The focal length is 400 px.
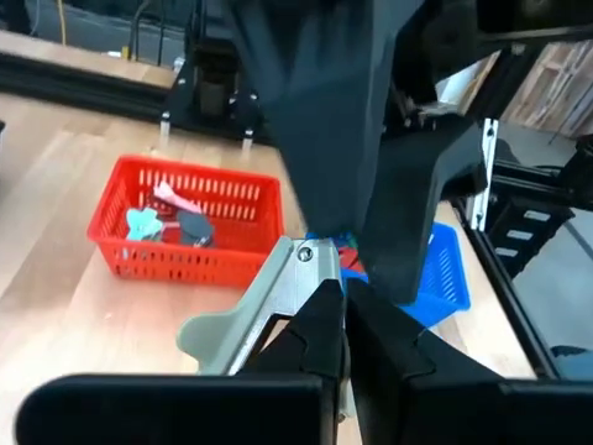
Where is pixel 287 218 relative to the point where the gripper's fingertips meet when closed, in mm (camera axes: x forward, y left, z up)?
(347, 22, 25)

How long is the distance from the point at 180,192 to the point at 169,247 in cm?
10.4

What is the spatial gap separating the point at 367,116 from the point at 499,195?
0.626 meters

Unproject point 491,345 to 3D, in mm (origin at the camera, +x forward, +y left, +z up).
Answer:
(393, -194, -123)

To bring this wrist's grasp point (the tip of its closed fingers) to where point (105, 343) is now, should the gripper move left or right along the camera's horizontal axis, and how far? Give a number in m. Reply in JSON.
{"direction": "left", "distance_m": 0.155}

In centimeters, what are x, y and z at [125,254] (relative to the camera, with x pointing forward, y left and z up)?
(32.0, 13.6, -2.5)

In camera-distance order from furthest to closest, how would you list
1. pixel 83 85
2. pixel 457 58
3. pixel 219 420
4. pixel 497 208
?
pixel 497 208 → pixel 83 85 → pixel 457 58 → pixel 219 420

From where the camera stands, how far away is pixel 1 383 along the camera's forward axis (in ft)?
0.863

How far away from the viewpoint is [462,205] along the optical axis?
22.60 inches

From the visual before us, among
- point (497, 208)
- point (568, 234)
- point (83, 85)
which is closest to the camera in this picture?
point (83, 85)

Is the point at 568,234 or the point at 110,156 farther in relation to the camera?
the point at 568,234

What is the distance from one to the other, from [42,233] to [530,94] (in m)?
3.552

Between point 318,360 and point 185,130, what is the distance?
20.32 inches

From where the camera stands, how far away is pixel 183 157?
493 millimetres

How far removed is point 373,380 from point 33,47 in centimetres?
70.4

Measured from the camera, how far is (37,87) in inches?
20.07

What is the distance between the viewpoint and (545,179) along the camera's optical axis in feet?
2.231

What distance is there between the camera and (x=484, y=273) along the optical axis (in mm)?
476

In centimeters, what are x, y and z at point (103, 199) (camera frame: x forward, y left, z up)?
(33.2, 16.0, 1.9)

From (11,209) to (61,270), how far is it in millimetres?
90

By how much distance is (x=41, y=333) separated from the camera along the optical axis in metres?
0.293

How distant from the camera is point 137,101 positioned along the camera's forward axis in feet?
1.770

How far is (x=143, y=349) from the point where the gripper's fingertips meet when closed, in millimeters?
246

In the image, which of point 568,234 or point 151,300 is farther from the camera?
point 568,234

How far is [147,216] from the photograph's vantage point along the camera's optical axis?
13.60 inches

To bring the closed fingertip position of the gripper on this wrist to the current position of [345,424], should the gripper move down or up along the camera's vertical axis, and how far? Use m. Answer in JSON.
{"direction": "down", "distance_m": 0.133}

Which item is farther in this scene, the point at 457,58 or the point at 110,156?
the point at 110,156
